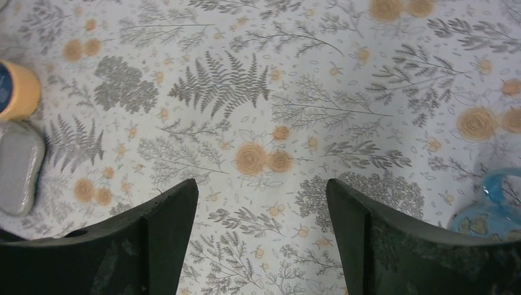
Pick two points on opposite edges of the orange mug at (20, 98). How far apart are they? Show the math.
Physical size ≈ 9.0 cm
Endpoints: (20, 66), (20, 119)
Apparent size = 119 − 66 = 53 px
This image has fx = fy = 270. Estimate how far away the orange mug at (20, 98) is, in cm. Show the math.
Distance = focal length × physical size / apparent size = 270 × 9.0 / 53 = 45.8 cm
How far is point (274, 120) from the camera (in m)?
0.366
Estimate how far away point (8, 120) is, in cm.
44.6
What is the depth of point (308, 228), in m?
0.351
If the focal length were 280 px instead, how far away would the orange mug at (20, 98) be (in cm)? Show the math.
Distance = focal length × physical size / apparent size = 280 × 9.0 / 53 = 47.5 cm
